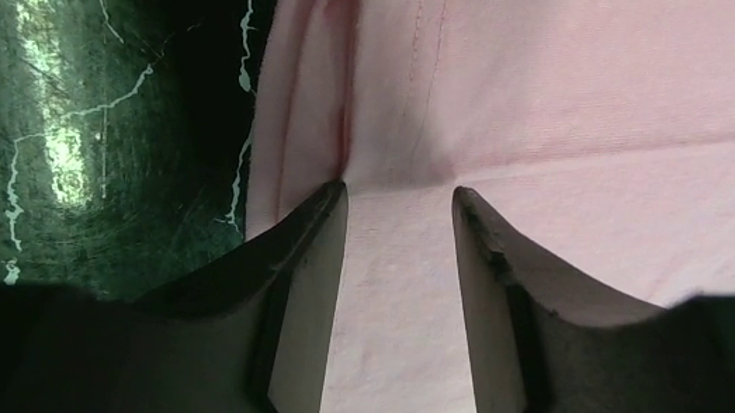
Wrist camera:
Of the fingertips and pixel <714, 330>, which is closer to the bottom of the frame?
Pixel <714, 330> is closer to the bottom edge than the fingertips.

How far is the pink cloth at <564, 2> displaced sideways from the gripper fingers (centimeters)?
My estimate is 4.4 cm right.

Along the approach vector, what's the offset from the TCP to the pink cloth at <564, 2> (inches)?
1.4 in from the fingertips.

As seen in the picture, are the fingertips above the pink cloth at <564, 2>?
No.

